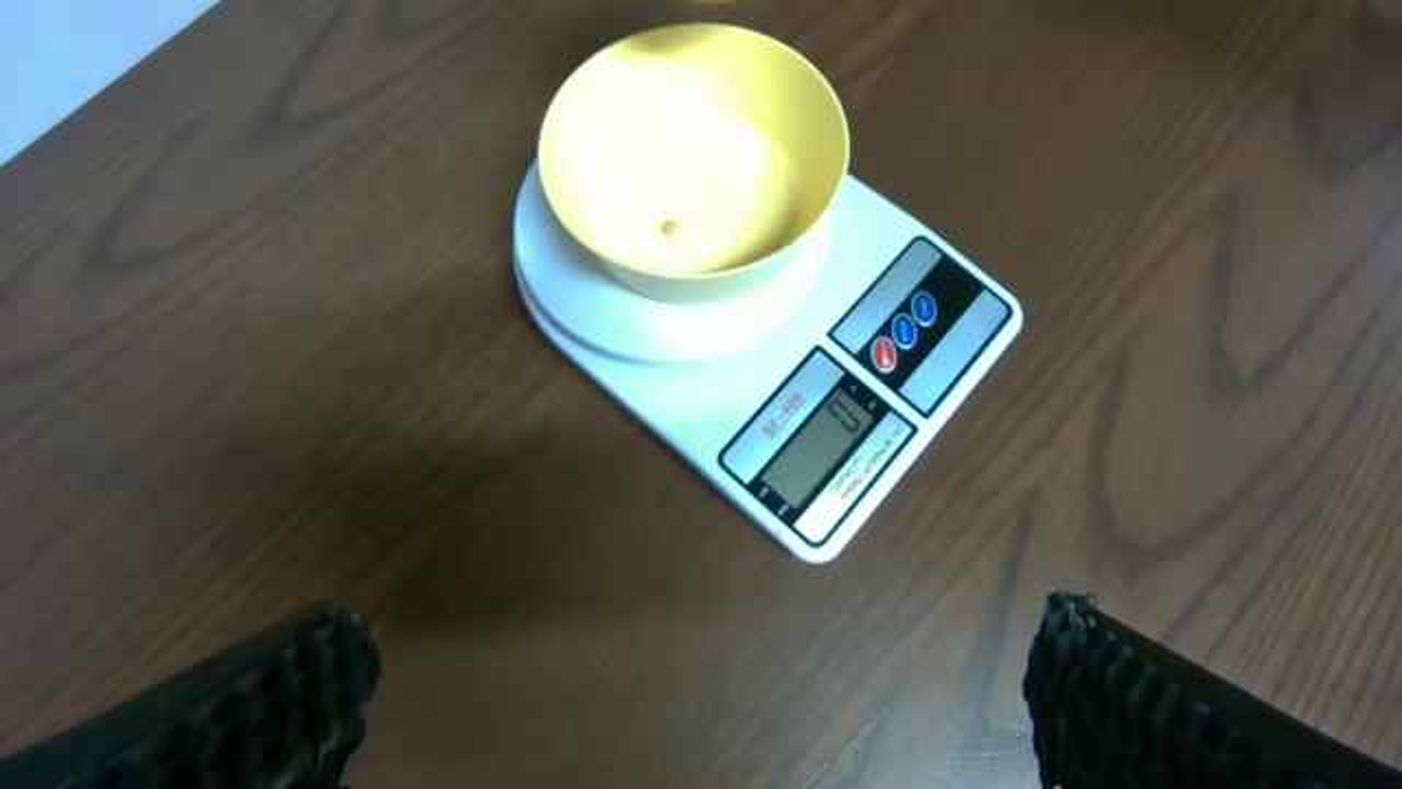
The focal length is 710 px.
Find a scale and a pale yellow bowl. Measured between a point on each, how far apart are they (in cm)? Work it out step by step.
Scale: at (800, 382), depth ≈ 30.0 cm
Pale yellow bowl: at (693, 132), depth ≈ 31.5 cm
Difference across the image ≈ 12.0 cm
Depth difference = 31.5 - 30.0 = 1.5 cm
Distance = √(difference across the image² + depth difference²) = √(12.0² + 1.5²) = 12.1 cm
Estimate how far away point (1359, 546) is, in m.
0.287
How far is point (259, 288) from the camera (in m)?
0.354
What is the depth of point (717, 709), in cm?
27.6
